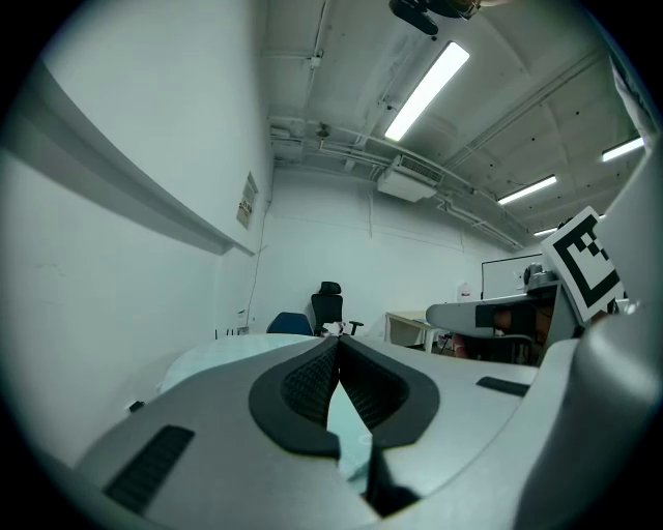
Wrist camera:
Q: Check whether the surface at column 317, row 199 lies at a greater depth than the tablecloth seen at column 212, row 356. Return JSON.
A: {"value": true}
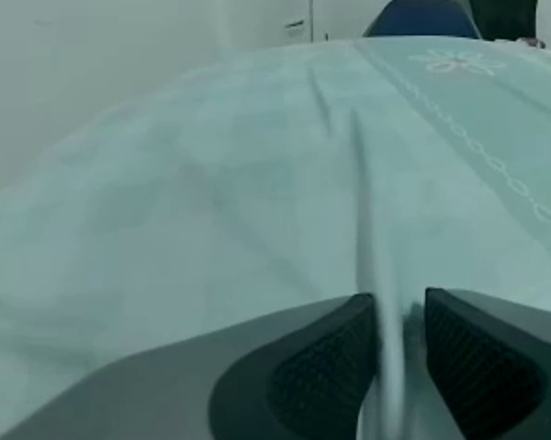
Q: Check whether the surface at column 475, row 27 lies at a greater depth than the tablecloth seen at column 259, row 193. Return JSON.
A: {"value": true}
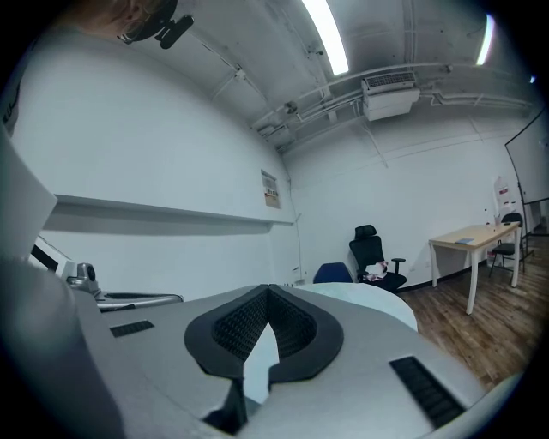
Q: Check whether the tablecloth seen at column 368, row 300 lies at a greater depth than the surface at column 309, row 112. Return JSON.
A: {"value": false}
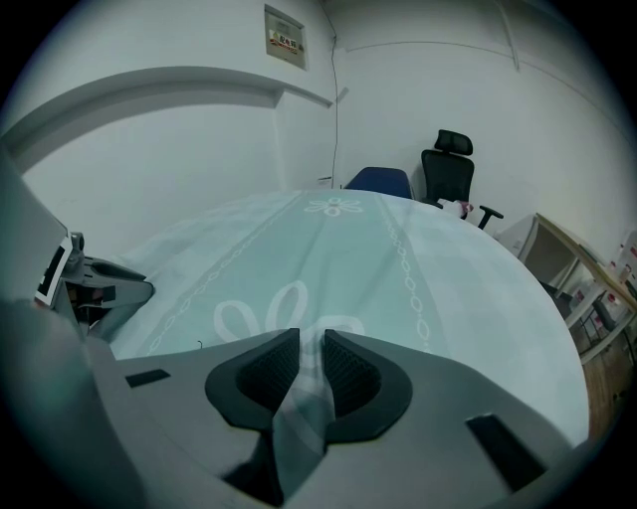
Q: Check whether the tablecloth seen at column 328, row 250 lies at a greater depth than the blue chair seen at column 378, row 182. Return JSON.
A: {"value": false}
